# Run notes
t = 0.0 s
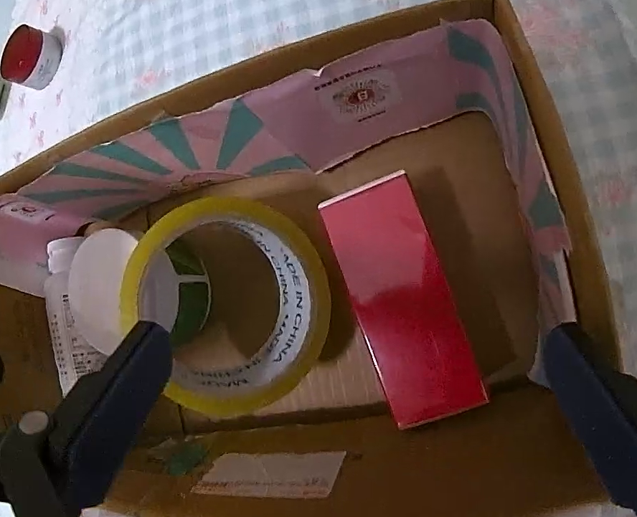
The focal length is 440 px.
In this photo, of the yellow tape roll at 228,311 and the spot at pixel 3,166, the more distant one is the spot at pixel 3,166.
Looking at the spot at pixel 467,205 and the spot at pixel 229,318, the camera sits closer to the spot at pixel 467,205.
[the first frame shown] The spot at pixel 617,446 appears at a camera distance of 67mm.
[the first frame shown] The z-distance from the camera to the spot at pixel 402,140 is 209mm.
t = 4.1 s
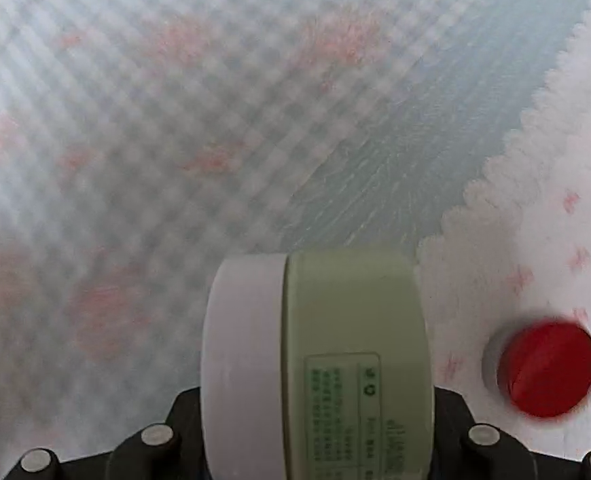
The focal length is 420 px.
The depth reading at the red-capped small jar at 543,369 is 176mm.
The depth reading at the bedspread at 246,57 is 248mm.
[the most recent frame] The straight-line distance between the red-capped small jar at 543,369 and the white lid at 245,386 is 171mm.
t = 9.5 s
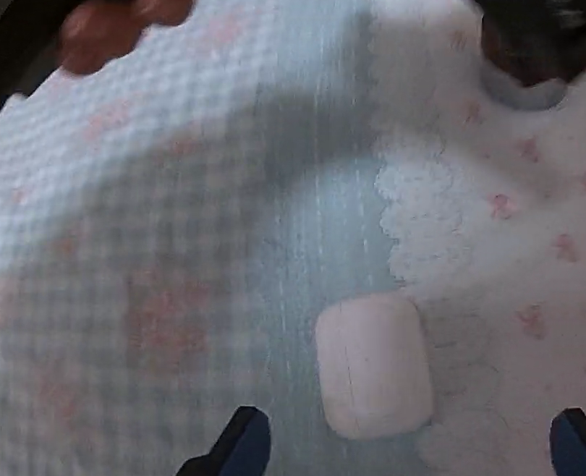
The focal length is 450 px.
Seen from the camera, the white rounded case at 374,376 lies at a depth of 173mm.
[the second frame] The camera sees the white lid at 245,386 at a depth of 78mm.
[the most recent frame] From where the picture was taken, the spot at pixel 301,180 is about 228mm away.
